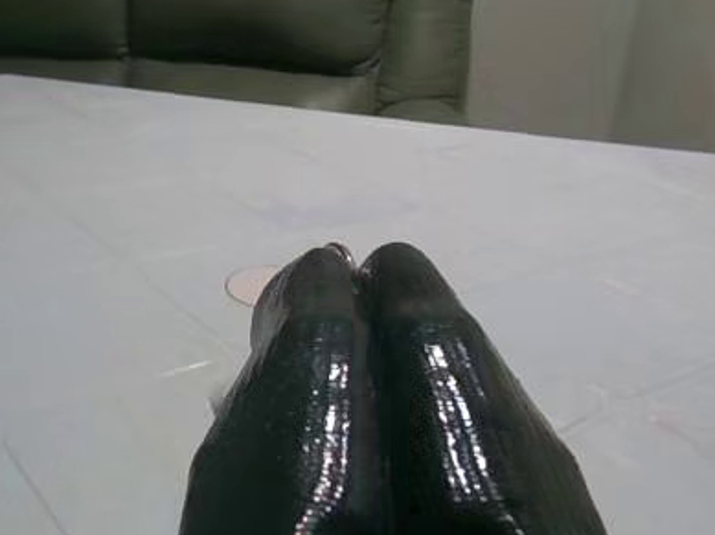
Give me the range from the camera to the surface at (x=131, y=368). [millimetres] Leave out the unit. 313
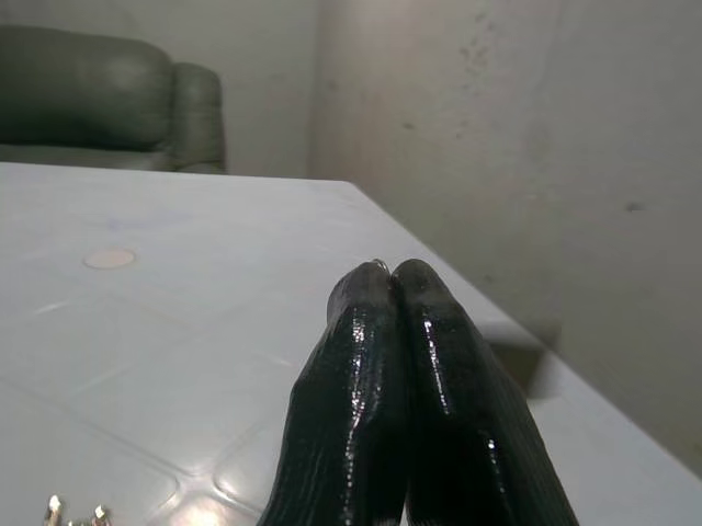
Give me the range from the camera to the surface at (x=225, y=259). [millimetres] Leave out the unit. 473
